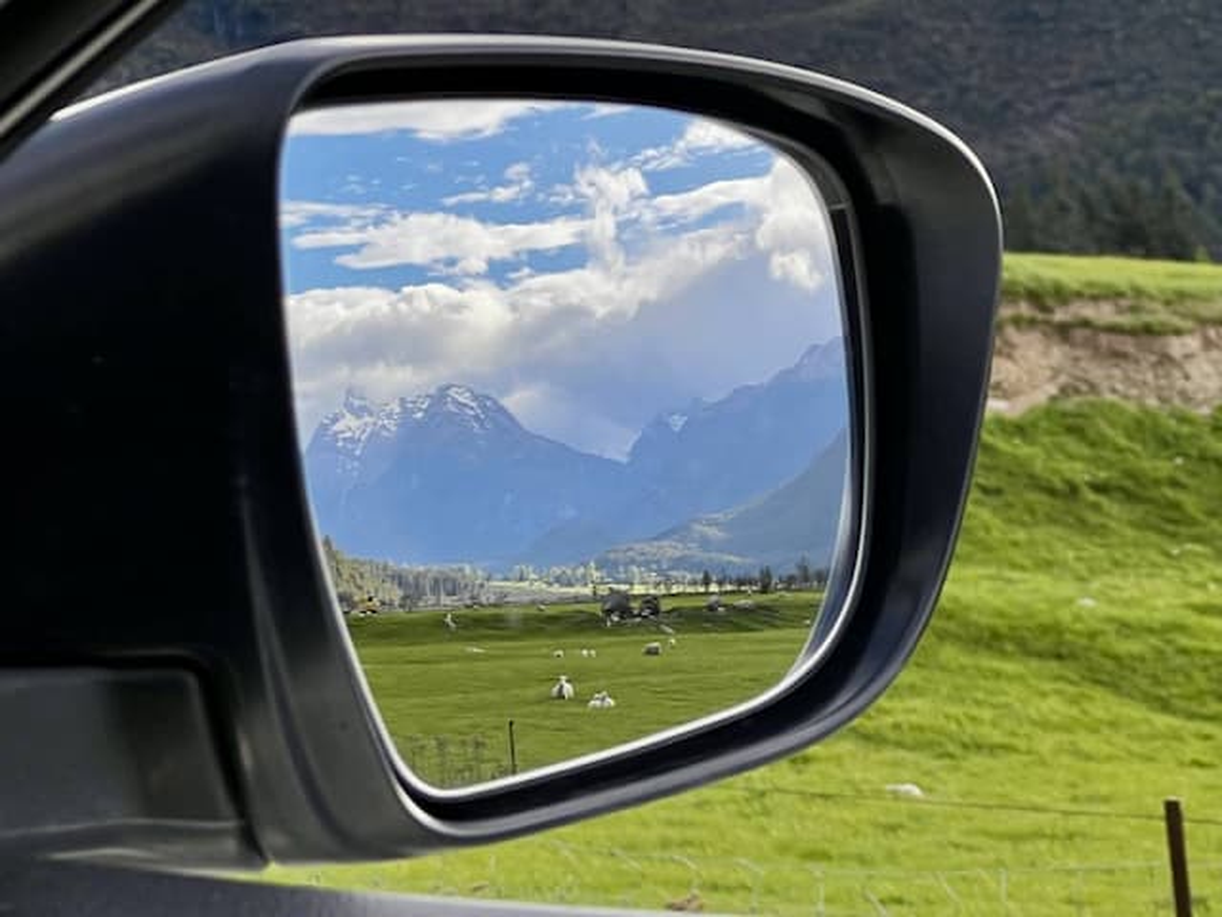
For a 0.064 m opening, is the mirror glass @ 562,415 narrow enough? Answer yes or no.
no

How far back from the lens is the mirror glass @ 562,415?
Close to 691 mm.

